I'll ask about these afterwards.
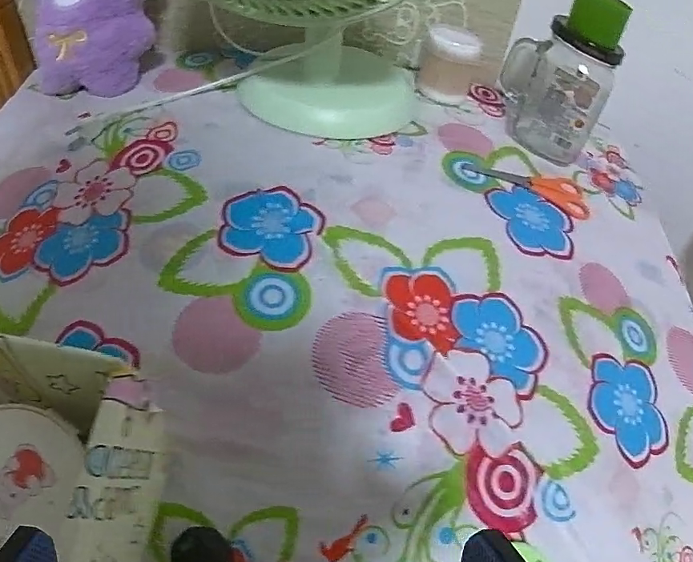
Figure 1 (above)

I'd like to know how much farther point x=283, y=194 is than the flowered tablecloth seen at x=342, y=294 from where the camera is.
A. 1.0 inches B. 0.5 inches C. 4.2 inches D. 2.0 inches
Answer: D
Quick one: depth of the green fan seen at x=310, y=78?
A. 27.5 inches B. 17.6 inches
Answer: B
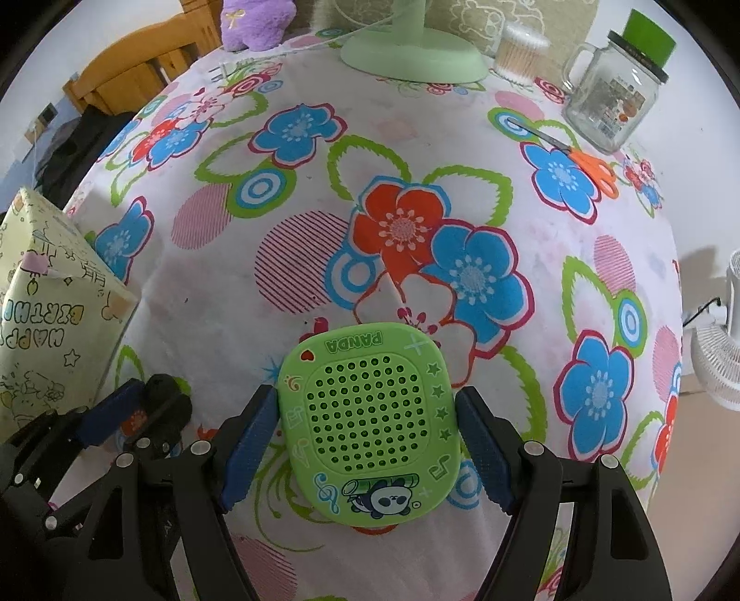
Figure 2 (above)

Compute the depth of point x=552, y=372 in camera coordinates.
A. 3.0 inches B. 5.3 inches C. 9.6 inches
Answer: B
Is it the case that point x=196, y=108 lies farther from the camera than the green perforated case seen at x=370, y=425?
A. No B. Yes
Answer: B
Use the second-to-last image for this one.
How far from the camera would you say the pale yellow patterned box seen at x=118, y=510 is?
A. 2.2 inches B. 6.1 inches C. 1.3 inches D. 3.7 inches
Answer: B
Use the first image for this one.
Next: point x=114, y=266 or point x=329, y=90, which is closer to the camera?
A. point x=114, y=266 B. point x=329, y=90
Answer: A
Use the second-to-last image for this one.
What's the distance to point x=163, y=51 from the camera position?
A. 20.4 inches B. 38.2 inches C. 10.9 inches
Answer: A
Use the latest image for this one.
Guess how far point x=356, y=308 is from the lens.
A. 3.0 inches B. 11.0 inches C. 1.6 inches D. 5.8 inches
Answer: D
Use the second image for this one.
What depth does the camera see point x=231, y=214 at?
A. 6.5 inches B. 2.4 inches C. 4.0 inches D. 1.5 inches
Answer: A
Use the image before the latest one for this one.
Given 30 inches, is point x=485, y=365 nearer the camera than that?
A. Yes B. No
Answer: A
